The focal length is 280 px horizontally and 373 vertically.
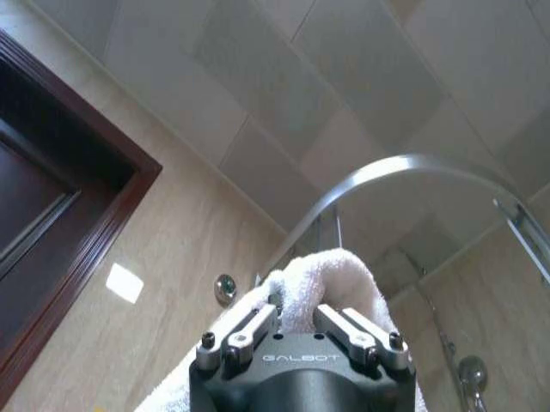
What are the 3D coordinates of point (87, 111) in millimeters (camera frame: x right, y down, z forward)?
(-744, -289, 1082)

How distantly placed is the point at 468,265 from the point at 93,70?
74.11 inches

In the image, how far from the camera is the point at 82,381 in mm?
681

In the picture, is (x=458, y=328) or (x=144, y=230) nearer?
(x=144, y=230)

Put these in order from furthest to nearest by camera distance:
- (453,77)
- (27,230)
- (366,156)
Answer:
1. (366,156)
2. (453,77)
3. (27,230)

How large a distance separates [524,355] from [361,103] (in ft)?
3.12

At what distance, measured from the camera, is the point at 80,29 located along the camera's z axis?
1.19m

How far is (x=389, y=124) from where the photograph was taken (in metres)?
1.21

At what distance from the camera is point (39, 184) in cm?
93.6

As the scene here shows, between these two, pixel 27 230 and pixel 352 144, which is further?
pixel 352 144

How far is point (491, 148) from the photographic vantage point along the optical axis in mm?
1211

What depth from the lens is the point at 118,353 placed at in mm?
757

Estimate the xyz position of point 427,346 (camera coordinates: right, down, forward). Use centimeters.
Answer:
(70.0, 47.9, 130.6)

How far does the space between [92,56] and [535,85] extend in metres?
1.84

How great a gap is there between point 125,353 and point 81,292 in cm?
17.7

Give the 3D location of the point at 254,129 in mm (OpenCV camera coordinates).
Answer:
(-108, -281, 1294)

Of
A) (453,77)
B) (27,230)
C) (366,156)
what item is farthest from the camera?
(366,156)

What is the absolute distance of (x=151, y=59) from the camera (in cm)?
121.3

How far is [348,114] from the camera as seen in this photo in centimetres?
121.1

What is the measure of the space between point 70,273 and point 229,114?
77.0 centimetres

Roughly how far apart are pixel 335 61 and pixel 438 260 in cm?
98.8

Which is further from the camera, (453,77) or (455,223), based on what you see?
(455,223)

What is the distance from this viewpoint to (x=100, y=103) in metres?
1.15
